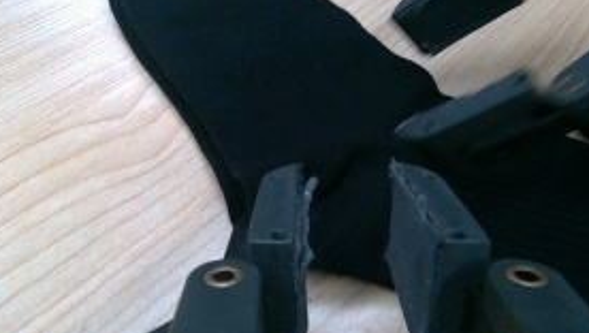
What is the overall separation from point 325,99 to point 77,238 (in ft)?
0.32

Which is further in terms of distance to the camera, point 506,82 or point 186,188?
point 186,188

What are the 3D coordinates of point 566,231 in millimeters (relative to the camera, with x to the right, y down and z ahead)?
(80, 19, 134)

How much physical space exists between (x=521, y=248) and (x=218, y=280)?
101mm

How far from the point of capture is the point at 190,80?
7.22 inches

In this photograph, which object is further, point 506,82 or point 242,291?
point 506,82

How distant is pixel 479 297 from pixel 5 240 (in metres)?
0.14

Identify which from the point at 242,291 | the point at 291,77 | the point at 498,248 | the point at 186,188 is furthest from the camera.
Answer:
the point at 291,77

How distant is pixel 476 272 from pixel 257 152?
0.10 meters

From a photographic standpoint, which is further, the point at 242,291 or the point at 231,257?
the point at 231,257

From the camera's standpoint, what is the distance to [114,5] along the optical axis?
21.5 centimetres

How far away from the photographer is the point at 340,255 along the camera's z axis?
12.9 cm

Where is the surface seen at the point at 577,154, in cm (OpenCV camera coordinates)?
(9.8, -0.4, 15.7)

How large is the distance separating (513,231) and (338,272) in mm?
54

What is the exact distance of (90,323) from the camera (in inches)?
5.14

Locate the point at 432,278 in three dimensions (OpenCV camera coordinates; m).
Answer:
(0.021, 0.017, 0.071)

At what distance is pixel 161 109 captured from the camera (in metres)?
0.18

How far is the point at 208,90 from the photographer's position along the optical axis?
0.18 metres

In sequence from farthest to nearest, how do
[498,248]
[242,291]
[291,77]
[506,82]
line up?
[291,77] > [498,248] > [506,82] > [242,291]

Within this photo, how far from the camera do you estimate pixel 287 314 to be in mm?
73

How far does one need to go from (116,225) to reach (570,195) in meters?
0.15

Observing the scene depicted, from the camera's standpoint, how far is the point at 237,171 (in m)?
0.16

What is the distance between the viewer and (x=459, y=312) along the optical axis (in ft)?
0.23
